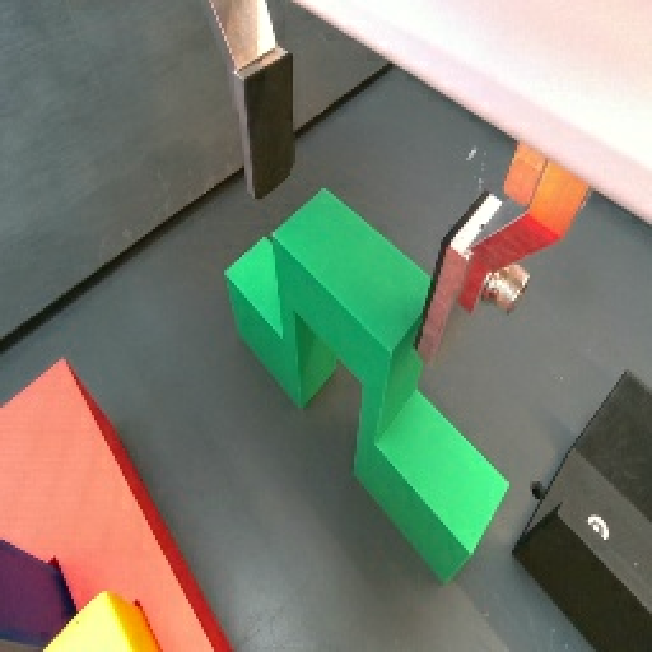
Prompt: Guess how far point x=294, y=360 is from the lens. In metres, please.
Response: 0.205

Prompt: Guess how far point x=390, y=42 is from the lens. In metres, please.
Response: 0.077

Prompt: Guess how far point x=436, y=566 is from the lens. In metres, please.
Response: 0.187

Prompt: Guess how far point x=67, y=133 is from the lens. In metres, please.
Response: 0.261

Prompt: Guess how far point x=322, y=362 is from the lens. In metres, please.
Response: 0.225

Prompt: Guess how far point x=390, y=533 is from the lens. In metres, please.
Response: 0.202

